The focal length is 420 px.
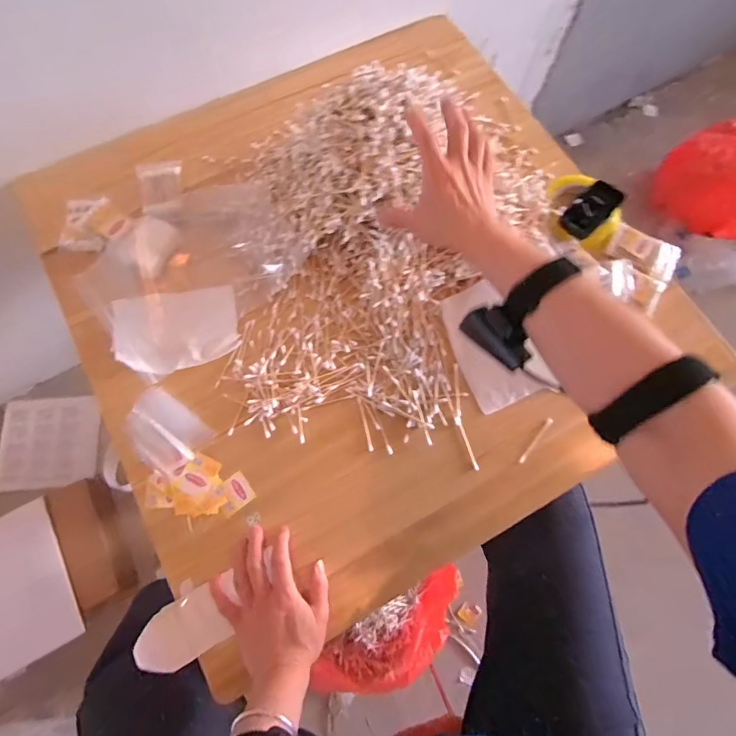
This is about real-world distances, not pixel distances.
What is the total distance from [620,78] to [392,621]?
5.878 feet

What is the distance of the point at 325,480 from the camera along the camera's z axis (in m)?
0.541

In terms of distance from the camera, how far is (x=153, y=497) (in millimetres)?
549

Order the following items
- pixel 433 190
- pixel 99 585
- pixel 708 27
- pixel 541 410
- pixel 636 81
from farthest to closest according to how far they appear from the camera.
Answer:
pixel 636 81 > pixel 708 27 > pixel 99 585 > pixel 541 410 > pixel 433 190

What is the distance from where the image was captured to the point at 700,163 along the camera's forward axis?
1029 millimetres

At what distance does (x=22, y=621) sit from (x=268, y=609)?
60.29 inches

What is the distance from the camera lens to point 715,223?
110.4 cm

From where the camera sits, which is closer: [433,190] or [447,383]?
[433,190]

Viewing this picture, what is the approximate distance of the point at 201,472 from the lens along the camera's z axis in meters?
0.546

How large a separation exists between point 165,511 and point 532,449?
1.585 ft

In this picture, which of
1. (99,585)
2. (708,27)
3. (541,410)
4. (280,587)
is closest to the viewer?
(280,587)

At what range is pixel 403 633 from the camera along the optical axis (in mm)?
829

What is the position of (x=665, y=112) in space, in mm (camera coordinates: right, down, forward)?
(1021, -880, 1437)

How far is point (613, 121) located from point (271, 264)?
144.9cm

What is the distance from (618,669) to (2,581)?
6.043 feet

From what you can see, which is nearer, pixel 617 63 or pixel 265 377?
pixel 265 377

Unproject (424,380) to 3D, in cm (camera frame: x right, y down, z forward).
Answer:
(7.6, 1.7, 56.6)

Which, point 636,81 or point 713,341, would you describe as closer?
point 713,341

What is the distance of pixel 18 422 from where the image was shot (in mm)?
1428

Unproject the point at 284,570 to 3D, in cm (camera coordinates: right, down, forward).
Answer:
(-9.6, 23.1, 47.7)

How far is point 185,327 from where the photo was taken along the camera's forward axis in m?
0.587

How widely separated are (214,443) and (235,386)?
79 millimetres

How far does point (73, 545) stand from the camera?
1.112 m
